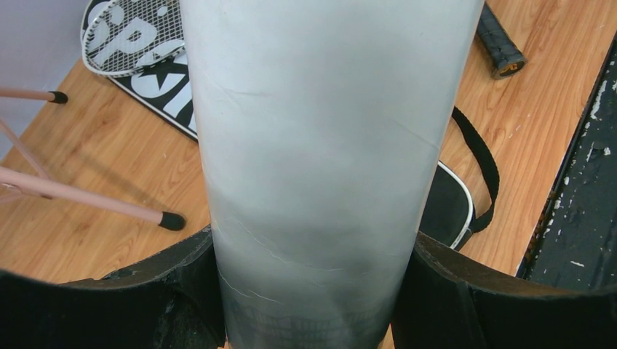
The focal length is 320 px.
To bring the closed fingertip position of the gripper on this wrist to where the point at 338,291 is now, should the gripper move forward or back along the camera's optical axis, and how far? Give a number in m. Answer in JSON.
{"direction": "back", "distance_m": 0.068}

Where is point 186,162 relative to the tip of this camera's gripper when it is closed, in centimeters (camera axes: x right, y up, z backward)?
(-16.0, 3.7, -24.9)

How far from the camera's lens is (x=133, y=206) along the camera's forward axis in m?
0.33

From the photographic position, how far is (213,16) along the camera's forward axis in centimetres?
5.6

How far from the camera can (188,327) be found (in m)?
0.08

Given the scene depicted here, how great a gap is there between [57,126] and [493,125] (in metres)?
0.62

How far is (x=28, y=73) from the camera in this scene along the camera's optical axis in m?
0.51

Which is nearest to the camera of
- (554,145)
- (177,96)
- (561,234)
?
(561,234)

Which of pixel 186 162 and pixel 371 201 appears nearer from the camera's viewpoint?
pixel 371 201

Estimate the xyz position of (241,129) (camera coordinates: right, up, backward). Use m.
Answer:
(-0.015, 0.010, -0.063)

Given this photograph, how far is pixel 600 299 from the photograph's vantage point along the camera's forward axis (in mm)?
40

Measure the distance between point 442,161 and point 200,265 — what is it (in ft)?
0.91

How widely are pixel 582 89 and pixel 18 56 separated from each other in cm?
75.7

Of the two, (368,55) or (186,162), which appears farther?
(186,162)

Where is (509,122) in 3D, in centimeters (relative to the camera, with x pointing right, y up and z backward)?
(19.1, 5.4, -30.5)

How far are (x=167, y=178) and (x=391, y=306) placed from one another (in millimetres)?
368

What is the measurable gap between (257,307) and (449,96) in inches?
2.87

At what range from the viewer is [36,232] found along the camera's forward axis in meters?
0.43

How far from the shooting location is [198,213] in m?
0.37

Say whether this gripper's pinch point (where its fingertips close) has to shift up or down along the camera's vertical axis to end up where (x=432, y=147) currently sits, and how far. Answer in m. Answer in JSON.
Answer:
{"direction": "up", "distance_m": 0.024}

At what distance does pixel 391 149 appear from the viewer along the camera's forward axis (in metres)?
0.06

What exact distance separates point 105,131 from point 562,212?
56.6 centimetres

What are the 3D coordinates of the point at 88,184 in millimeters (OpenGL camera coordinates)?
(-315, -9, -434)

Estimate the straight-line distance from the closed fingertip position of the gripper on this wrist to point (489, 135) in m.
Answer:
0.24

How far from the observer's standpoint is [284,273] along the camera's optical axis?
7.8 cm

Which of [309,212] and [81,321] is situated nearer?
[81,321]

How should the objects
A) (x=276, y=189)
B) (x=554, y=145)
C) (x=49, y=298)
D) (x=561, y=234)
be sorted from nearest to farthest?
(x=49, y=298) < (x=276, y=189) < (x=561, y=234) < (x=554, y=145)
